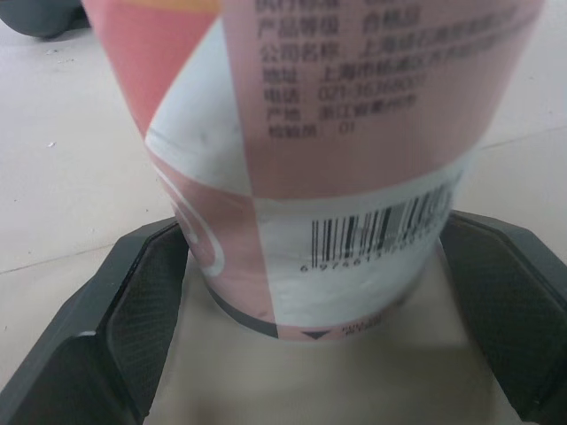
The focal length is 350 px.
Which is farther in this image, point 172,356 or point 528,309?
point 172,356

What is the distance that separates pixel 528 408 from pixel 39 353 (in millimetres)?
84

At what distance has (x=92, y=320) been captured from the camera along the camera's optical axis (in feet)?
0.180

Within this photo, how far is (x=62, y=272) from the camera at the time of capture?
0.338 feet

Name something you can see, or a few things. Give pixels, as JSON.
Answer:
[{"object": "tube", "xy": [336, 177]}]

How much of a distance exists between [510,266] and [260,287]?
47mm

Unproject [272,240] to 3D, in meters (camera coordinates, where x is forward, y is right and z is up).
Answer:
(0.057, -0.002, -0.005)

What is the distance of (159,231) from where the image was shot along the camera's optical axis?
0.076 metres

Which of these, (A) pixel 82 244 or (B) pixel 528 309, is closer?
(B) pixel 528 309

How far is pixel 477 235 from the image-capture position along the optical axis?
0.074 m

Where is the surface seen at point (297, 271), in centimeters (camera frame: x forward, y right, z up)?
(6.2, 0.2, -1.0)

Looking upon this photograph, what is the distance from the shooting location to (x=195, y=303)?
92 millimetres

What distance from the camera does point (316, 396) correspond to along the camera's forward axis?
78mm

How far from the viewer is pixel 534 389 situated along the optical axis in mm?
60

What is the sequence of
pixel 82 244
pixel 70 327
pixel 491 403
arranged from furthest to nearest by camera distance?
pixel 82 244
pixel 491 403
pixel 70 327

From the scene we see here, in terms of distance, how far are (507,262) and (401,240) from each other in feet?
0.078

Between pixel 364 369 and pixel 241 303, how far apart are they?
34 millimetres

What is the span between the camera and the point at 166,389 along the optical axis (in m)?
0.080
